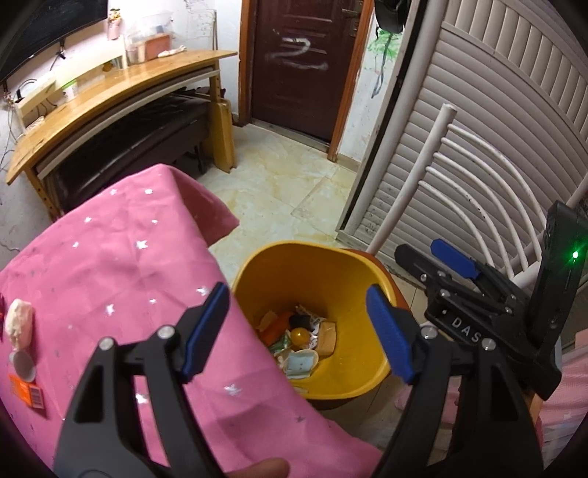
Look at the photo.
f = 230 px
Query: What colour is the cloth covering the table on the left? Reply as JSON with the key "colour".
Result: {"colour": "pink"}
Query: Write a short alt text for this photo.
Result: A black gripper with blue fingertips reaches towards a bin on the floor beside a cloth-covered table.
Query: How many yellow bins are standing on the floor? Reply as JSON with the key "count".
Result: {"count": 1}
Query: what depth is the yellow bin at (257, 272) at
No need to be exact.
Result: 34 cm.
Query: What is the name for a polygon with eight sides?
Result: An octagon
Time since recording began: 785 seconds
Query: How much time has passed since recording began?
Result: 785 seconds have passed since recording began.
